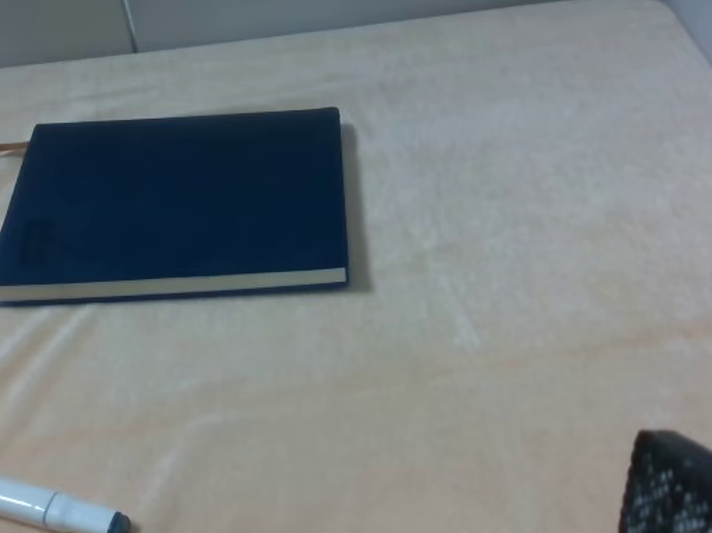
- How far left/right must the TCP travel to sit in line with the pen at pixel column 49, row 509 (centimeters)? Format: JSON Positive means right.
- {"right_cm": -10}
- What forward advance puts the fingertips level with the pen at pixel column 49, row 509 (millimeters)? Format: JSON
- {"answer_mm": 223}
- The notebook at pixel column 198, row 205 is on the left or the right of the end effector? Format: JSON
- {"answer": "left"}
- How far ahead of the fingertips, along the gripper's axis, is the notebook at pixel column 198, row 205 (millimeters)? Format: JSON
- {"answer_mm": 401}
